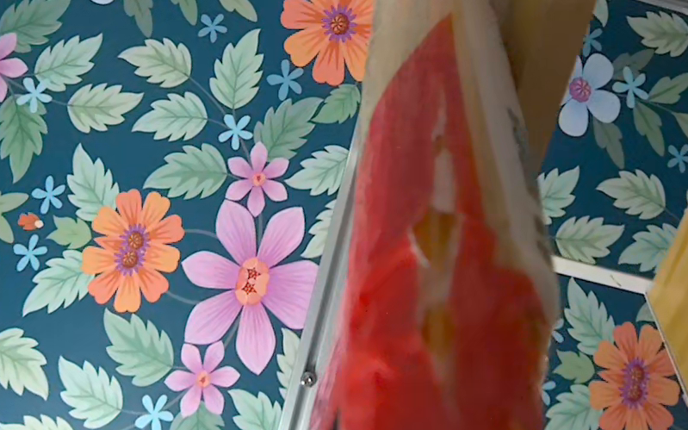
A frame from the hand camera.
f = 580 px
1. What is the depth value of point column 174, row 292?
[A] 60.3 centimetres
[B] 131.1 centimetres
A
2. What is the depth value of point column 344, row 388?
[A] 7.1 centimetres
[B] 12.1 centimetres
A
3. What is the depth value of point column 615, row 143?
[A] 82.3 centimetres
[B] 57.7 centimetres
B
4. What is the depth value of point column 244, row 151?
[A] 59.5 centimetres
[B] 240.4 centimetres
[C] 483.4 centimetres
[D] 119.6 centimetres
A
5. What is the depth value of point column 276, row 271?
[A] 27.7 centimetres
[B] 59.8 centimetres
B
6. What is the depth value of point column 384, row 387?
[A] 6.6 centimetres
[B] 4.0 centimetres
A
